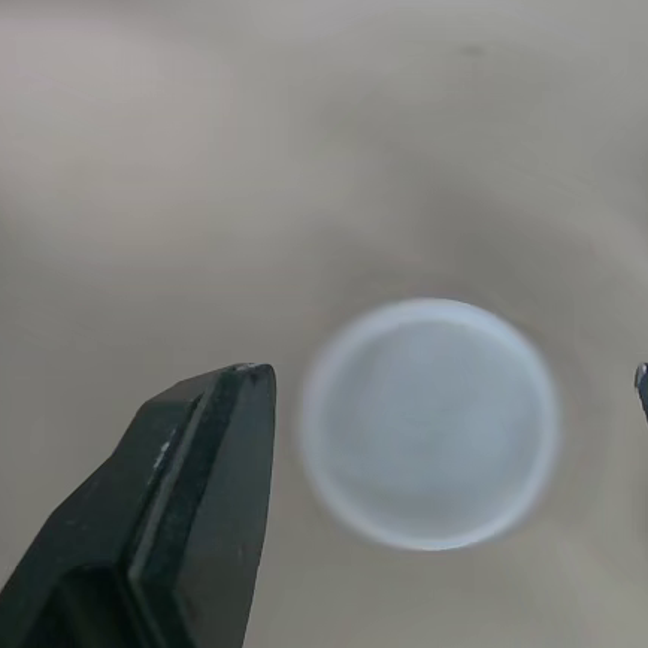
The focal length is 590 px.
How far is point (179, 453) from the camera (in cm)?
6.5
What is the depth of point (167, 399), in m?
0.075
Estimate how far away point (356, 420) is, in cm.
14.7
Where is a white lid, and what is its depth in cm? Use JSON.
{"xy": [430, 415], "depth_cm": 14.4}
